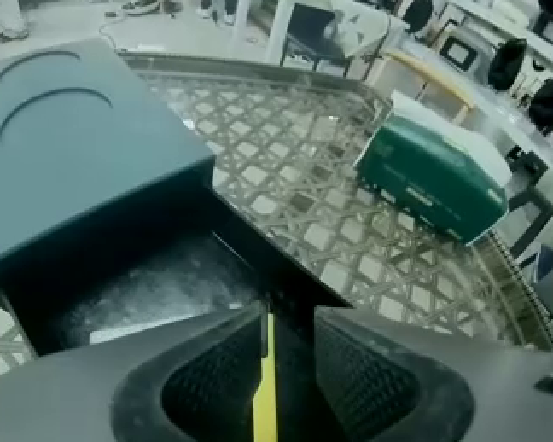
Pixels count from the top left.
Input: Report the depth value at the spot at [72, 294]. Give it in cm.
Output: 13.5 cm
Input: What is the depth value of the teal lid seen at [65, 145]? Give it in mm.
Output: 125 mm
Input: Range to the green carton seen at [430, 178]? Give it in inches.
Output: 9.3 in
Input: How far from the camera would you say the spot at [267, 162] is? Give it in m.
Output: 0.280 m
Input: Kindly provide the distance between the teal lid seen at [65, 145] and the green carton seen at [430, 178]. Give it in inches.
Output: 12.0 in
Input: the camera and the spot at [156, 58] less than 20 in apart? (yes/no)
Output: yes
